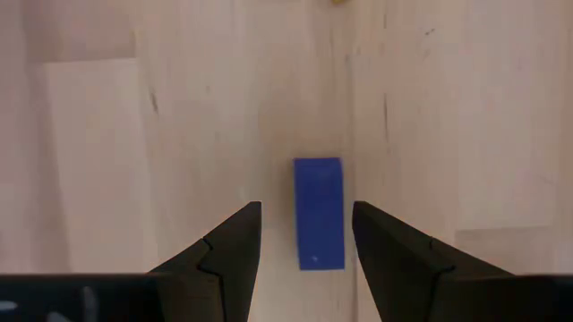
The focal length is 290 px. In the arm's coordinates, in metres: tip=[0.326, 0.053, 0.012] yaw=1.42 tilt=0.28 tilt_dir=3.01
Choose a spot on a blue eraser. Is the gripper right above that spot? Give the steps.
Blue eraser: at (319, 195)
Going straight down, the gripper lands at: (309, 202)
Error right in the picture ≈ 0.005 m
Error up in the picture ≈ 0.003 m
Picture right, in the arm's axes = (cos(yaw), sin(yaw)) = (cos(1.42), sin(1.42)) = (0.150, 0.989)
Picture up, in the arm's axes = (-sin(yaw), cos(yaw)) = (-0.989, 0.150)
Move = error right × picture right + error up × picture up = 0.005 × (0.150, 0.989) + 0.003 × (-0.989, 0.150) = (-0.002, 0.005) m
Target = tip + move = (0.326, 0.053) + (-0.002, 0.005) = (0.324, 0.058) m
Length of the move = √((-0.002)² + 0.005²) = 0.005 m
Lined up (within 0.02 m)? 0.005 < 0.02, so yes
